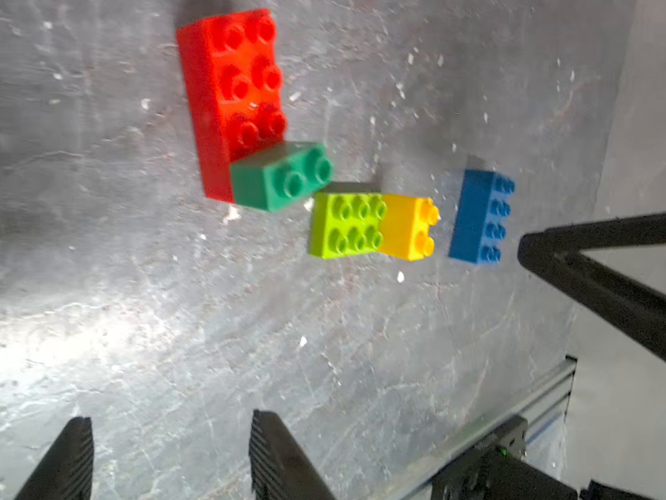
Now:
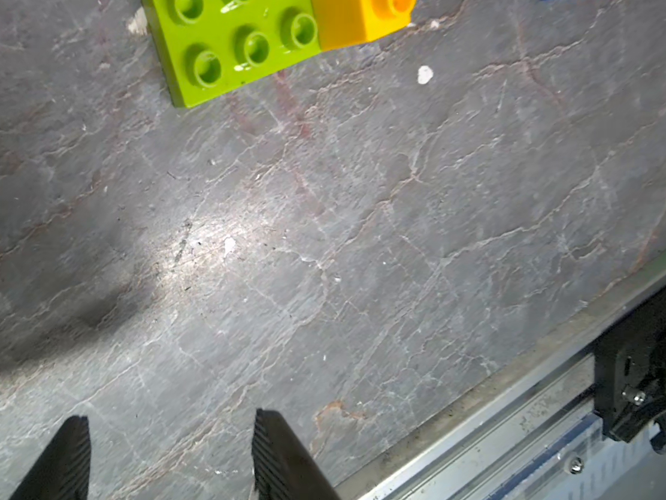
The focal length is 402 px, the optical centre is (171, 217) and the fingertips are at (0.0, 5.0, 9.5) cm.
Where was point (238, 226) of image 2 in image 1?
[310, 331]
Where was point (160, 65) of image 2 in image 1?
[310, 230]
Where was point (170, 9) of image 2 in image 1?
[335, 210]
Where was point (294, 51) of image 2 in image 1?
[370, 248]
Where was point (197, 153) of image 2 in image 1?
[308, 282]
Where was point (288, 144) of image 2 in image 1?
[342, 292]
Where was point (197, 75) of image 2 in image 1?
[337, 246]
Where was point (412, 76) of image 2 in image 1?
[396, 276]
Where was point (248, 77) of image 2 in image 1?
[349, 253]
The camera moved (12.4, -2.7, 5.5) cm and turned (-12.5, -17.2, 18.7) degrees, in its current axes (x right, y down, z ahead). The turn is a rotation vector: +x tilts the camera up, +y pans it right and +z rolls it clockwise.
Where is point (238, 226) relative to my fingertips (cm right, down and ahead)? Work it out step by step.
Match in image 1: (310, 331)
Lens distortion: small
Without the rotation = (310, 331) rotated by (12.5, 17.2, -18.7) degrees = (479, 174)
Parallax in x = 479 - 238 = 241 px
Pixels from centre = 479 - 171 = 308 px
Depth = (focal length * move right - pixels from centre * move ahead) / parallax = (402 * 12.4 - 308 * 5.5) / 241 = (4984.8 - 1694) / 241 = 3290.8 / 241 = 13.7 cm
Right of the camera = (x - centre x) * depth / focal length = (238 - 171) * 13.7 / 402 = 2.3 cm
Down from the camera = (y - centre y) * depth / focal length = (226 - 217) * 13.7 / 402 = 0.3 cm
From the fingertips = (right, down, depth) - fingertips = (2.3, 0.3, 13.7) - (0.0, 5.0, 9.5) = (2.3, -4.7, 4.2) cm
Between the fingers? no
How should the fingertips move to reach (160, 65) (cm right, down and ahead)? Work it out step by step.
Match in image 1: (310, 230)
Lens distortion: small
Without the rotation = (310, 230) rotated by (12.5, 17.2, -18.7) degrees = (452, 59)
Parallax in x = 452 - 160 = 292 px
Pixels from centre = 452 - 171 = 281 px
Depth = (focal length * move right - pixels from centre * move ahead) / parallax = (402 * 12.4 - 281 * 5.5) / 292 = (4984.8 - 1545.5) / 292 = 3439.3 / 292 = 11.8 cm
Right of the camera: about -0.3 cm
Down from the camera: about -4.1 cm
From the fingertips = (right, down, depth) - fingertips = (-0.3, -4.1, 11.8) - (0.0, 5.0, 9.5) = (-0.3, -9.1, 2.3) cm
Between the fingers? no
